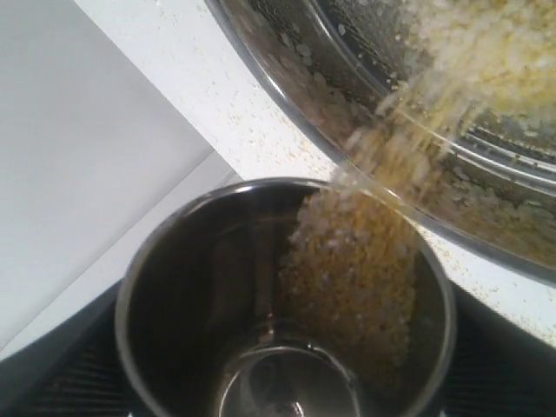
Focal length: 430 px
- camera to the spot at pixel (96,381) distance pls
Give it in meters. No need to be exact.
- About 0.08 meters from the camera.
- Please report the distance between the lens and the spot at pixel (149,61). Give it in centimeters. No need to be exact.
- About 39 centimeters.
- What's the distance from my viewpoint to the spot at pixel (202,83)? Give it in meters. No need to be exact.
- Maybe 0.35 meters.
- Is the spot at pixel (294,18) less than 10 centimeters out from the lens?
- nope
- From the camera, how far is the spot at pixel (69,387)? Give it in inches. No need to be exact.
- 3 inches, roughly.
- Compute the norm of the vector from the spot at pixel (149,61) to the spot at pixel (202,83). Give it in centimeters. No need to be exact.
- Best guess: 7 centimeters.
